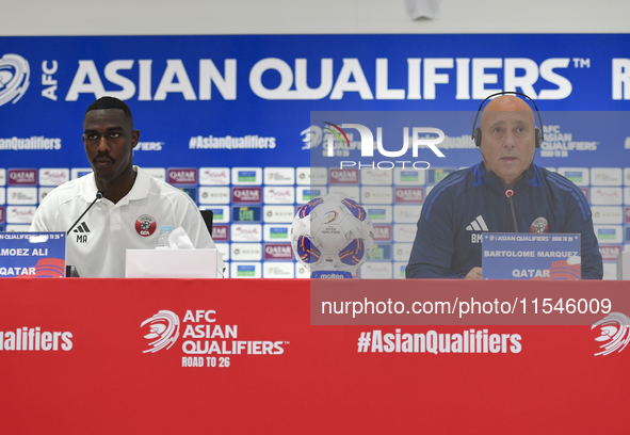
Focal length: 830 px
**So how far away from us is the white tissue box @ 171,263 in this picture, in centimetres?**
Depth: 207.3 cm.

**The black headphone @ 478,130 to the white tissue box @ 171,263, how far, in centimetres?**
Roughly 91.4 cm.

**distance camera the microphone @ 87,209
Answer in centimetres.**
Approximately 239.7 cm.

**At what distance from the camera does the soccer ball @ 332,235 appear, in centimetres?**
Maybe 217.4 cm.

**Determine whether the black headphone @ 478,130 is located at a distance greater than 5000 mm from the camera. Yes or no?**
No.

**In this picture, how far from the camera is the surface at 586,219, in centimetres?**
It's 231.4 cm away.

